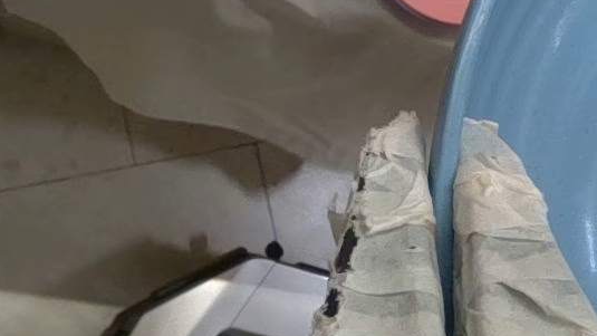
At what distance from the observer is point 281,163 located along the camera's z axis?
1103 millimetres

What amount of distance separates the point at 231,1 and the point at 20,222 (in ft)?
1.750

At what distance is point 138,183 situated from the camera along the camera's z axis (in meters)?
1.045

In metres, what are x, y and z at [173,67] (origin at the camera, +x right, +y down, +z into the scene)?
(-0.115, -0.094, 0.706)

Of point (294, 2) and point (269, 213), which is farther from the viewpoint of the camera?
point (269, 213)

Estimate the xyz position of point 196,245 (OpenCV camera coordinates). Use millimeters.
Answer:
(-143, 112, 1070)

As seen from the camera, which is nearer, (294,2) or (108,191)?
(294,2)

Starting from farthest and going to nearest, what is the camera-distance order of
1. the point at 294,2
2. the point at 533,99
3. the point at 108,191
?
the point at 108,191
the point at 294,2
the point at 533,99

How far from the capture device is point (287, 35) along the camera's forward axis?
0.656m

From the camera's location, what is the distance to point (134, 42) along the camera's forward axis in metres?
0.693

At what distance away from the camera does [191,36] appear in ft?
2.185

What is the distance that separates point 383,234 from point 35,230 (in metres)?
0.976

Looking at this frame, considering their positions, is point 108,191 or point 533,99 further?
point 108,191

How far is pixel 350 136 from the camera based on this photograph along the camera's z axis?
76.4cm

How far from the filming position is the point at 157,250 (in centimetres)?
105.5

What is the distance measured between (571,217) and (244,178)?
949 mm

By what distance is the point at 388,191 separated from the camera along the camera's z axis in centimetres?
10.9

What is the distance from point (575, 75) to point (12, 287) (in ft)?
3.180

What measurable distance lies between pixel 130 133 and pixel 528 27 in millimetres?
940

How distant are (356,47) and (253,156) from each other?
451mm

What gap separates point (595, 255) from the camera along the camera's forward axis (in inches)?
5.88

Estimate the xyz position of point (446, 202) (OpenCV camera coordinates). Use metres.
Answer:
(0.023, 0.005, 0.112)

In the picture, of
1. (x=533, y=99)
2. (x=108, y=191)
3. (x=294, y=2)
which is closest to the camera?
(x=533, y=99)
